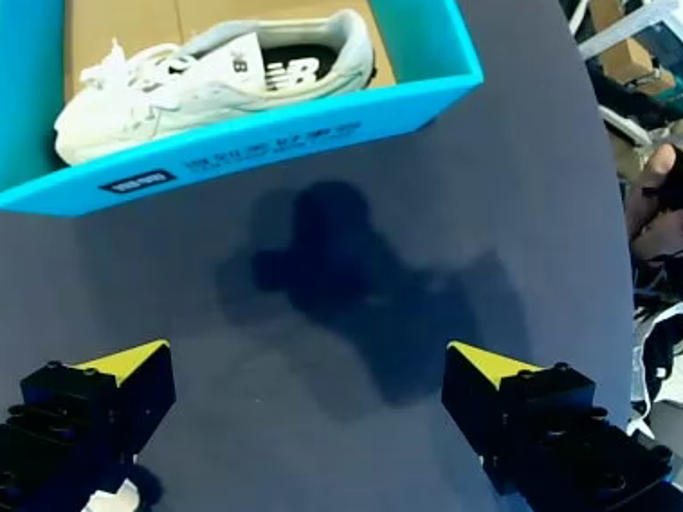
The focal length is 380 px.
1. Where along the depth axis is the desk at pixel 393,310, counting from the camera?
approximately 382 millimeters
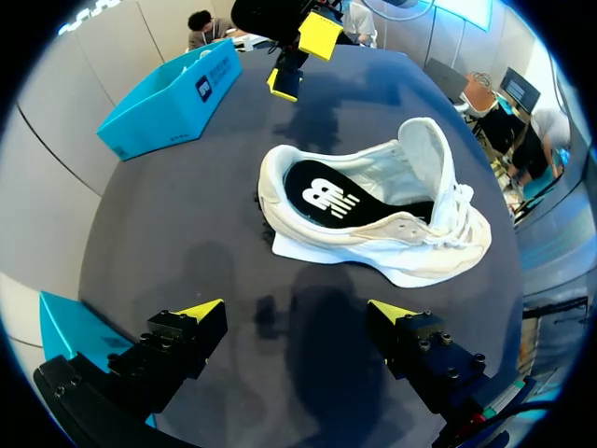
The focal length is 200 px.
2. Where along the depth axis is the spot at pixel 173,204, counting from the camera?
approximately 286 millimeters
